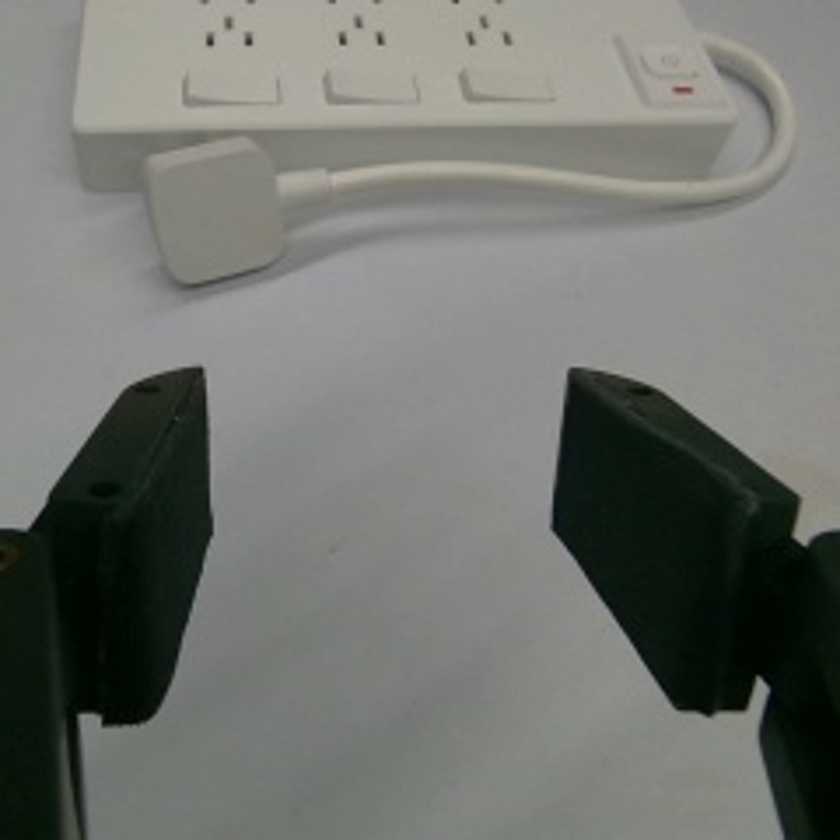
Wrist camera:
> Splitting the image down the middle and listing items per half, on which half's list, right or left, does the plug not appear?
Right.
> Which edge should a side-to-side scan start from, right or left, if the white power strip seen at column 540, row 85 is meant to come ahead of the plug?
Right.
